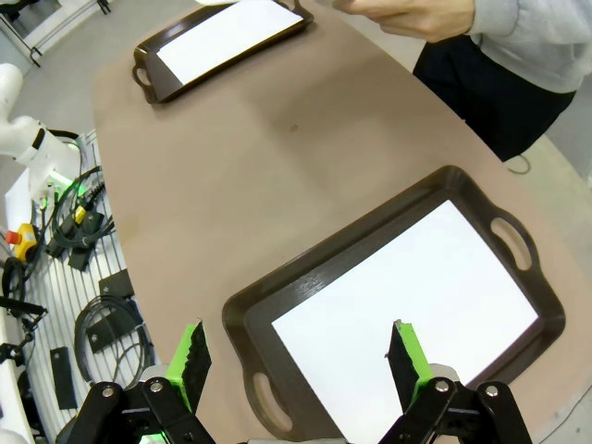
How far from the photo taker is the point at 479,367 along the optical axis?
351mm

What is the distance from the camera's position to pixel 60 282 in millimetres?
690

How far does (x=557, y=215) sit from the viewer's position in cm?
121.3

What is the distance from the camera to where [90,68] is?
2.292 metres

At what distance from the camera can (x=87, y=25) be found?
8.981 feet

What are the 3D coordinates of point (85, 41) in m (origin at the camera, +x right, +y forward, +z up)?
(-2.190, 2.569, 1.945)

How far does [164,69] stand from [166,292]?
1.676 ft

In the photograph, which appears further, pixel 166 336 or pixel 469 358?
pixel 166 336

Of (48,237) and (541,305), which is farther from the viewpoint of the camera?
(48,237)

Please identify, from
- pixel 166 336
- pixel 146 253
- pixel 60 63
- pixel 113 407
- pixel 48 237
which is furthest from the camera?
pixel 60 63

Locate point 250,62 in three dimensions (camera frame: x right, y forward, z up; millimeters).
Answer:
(-96, 621, 340)

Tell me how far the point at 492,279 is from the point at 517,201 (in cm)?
13.3

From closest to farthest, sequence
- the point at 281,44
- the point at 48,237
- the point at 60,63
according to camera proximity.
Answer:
the point at 281,44
the point at 48,237
the point at 60,63

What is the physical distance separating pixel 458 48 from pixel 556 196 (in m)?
1.139

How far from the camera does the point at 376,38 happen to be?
1785 mm

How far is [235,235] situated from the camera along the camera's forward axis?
48.6 centimetres

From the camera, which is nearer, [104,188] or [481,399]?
[481,399]

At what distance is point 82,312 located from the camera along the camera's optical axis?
0.635 meters

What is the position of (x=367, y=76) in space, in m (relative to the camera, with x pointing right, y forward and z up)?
(0.127, 0.552, 0.276)

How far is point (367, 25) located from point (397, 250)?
197.7 centimetres

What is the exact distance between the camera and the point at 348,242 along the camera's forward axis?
0.443m

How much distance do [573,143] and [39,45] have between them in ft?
16.825

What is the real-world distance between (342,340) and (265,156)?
1.001ft
